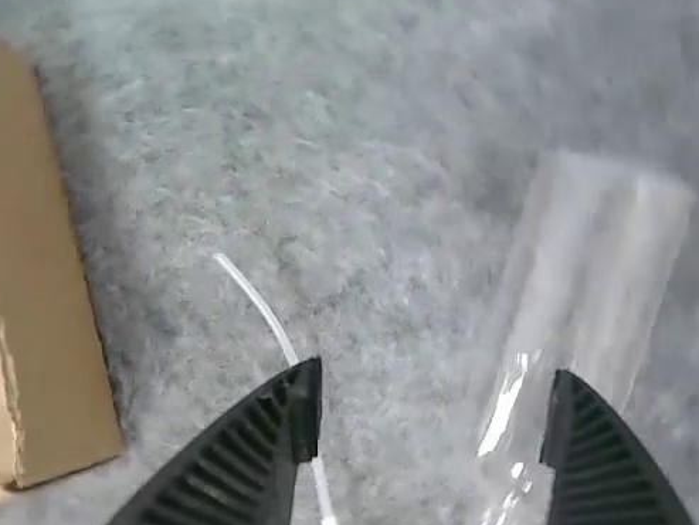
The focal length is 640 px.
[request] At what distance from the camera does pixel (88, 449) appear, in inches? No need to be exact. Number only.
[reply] 9
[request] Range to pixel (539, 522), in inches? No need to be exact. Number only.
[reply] 8
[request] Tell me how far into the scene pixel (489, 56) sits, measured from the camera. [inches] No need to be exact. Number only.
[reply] 9
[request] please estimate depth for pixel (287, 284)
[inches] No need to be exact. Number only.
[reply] 9
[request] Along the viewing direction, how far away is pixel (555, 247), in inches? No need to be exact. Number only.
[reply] 8
